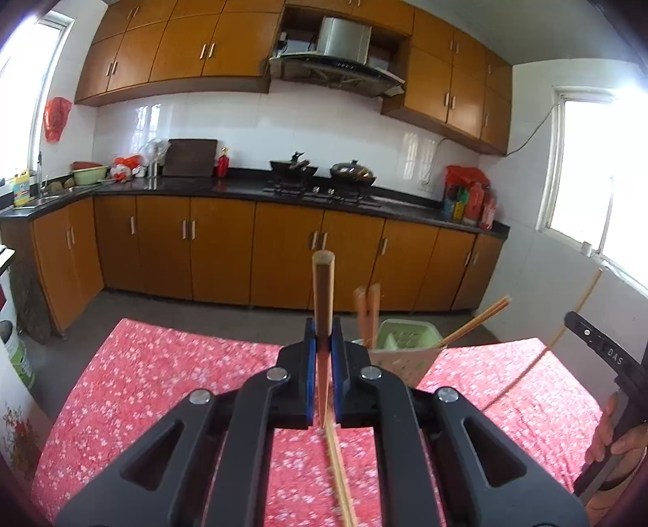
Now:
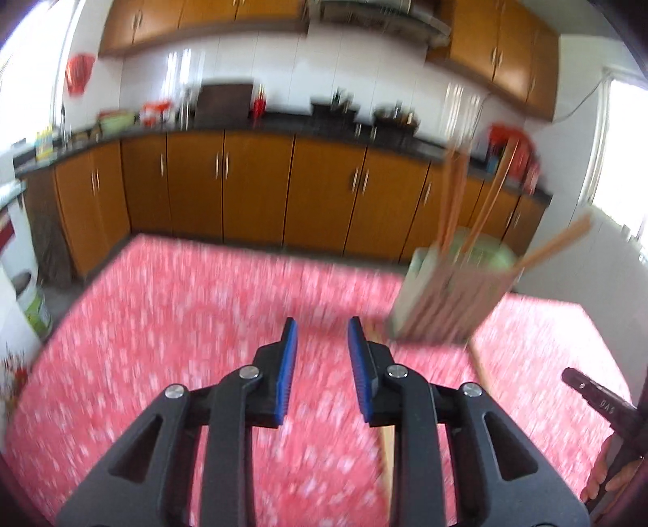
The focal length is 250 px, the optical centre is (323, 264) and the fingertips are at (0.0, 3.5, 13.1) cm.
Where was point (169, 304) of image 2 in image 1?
[159, 380]
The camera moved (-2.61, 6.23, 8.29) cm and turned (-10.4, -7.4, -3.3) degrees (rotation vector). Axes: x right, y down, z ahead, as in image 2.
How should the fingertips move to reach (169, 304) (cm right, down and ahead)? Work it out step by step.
Same point in image 1: (159, 380)
Lens distortion: too large to triangulate
Depth ≈ 29.3 cm
Right of the camera ≈ -21.1 cm
Down from the camera ≈ 5.5 cm
Offset = (right, down, depth) - fingertips = (-21.1, 5.5, 29.3) - (0.0, 3.5, 13.1) = (-21.1, 2.0, 16.2) cm
Between the fingers? no
